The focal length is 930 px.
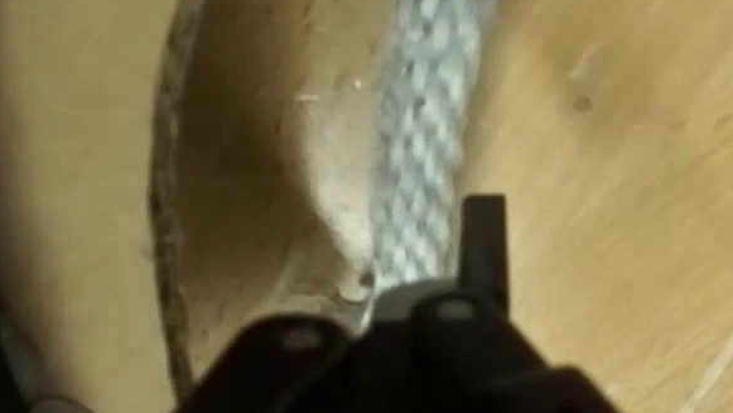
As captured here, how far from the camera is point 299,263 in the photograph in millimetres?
213

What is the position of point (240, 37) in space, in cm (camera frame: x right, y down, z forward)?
(-2.3, -3.2, 18.1)

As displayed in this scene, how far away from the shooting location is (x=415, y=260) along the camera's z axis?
20.6 cm

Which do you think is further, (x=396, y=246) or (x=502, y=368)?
(x=396, y=246)

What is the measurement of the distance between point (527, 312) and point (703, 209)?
0.049m

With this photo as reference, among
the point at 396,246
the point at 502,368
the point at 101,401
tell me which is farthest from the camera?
the point at 396,246

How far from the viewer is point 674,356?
22.4 cm

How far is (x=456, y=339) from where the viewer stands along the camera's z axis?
0.376 feet

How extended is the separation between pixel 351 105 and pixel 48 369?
0.075 metres

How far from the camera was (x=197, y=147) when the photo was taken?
0.648 feet

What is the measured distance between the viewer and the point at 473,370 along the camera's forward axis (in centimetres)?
10.7

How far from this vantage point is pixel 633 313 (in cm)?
21.7

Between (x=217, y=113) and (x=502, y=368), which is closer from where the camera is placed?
(x=502, y=368)

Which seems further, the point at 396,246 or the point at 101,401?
the point at 396,246

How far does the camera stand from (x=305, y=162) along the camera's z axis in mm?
198

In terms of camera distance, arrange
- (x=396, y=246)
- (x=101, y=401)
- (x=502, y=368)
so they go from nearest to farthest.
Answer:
(x=502, y=368) → (x=101, y=401) → (x=396, y=246)

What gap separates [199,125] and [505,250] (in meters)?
0.080

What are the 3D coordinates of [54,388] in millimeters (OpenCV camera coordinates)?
(-47, 28, 153)

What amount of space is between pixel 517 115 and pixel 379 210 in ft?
0.119

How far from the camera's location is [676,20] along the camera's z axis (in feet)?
0.578

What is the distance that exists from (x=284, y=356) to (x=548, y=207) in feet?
0.347

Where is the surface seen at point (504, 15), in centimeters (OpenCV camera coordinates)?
(2.7, -3.7, 18.0)

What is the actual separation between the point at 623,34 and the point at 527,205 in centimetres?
4.4
